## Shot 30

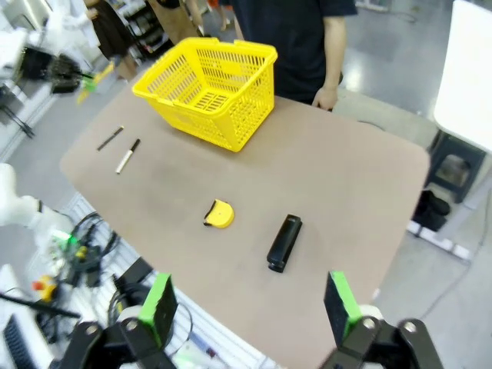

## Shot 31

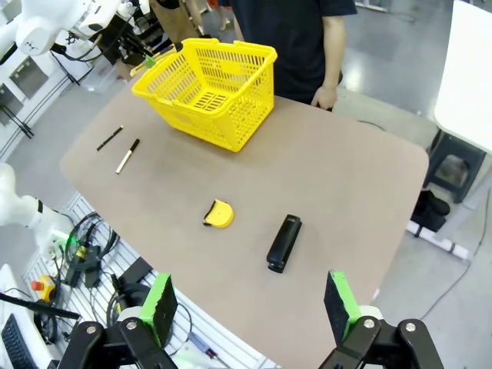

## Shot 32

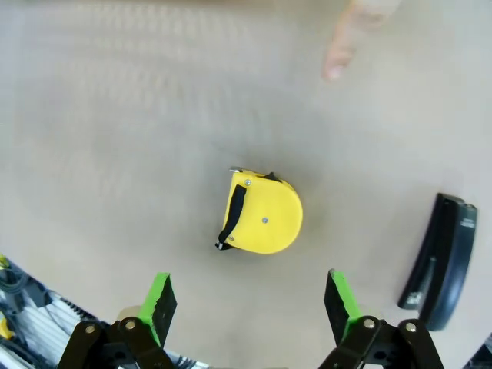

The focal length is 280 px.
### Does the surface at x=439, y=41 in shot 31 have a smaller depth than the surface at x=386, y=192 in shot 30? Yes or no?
No

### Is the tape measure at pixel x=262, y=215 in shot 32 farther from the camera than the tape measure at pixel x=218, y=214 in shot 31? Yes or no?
No

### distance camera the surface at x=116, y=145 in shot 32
Approx. 220 mm

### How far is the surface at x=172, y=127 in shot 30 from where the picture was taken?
Approx. 860 mm

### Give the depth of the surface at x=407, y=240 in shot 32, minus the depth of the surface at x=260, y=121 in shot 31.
-524 mm

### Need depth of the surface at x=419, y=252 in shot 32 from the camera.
Approx. 221 mm

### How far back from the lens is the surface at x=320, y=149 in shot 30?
Approx. 673 mm

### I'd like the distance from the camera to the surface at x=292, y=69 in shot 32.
Approx. 197 mm

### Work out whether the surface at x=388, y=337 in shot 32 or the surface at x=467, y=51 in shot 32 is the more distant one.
The surface at x=467, y=51 in shot 32

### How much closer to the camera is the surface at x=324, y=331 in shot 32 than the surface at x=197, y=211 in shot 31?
428 mm

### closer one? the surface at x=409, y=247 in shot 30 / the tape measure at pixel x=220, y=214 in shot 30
The tape measure at pixel x=220, y=214 in shot 30

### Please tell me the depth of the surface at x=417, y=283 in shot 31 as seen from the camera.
Approx. 1242 mm

